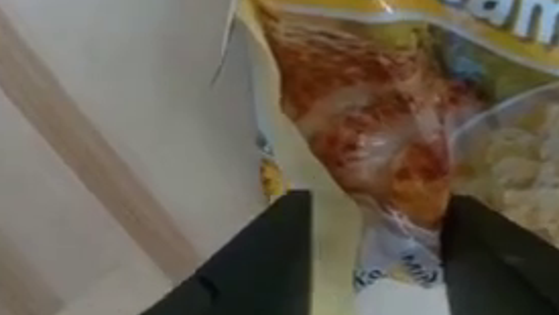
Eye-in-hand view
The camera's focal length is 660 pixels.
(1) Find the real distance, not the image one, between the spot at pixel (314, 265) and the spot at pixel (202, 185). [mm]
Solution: About 31 mm.
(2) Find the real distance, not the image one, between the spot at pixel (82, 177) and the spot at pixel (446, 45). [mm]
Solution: About 66 mm.
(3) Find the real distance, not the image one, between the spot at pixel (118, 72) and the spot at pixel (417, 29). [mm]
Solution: About 54 mm.
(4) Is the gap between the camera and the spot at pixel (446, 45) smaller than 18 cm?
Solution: Yes.
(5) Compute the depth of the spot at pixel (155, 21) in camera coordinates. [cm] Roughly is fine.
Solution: About 11 cm.
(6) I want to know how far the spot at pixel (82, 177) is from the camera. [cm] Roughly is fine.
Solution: About 12 cm.
